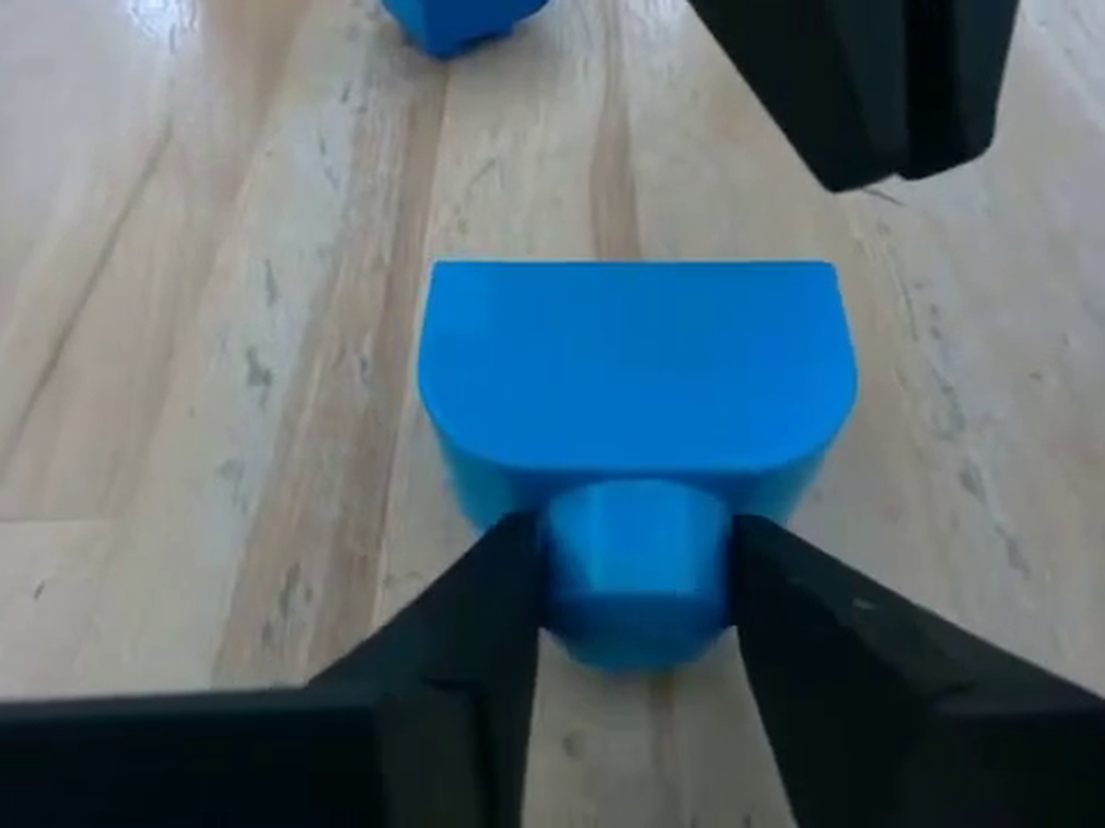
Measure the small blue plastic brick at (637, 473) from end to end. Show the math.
Real size ~ 5.7 cm
Edges: (637, 265), (637, 668)
Apparent size = 668 - 265 = 403 px
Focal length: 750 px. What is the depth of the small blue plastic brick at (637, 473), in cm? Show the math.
Distance = focal length * real size / apparent size = 750 * 5.7 / 403 = 10.6 cm
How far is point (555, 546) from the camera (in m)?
0.10
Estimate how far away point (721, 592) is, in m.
0.10
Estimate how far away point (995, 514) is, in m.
0.13
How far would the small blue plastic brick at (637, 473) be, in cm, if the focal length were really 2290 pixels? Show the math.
Distance = focal length * real size / apparent size = 2290 * 5.7 / 403 = 32.4 cm
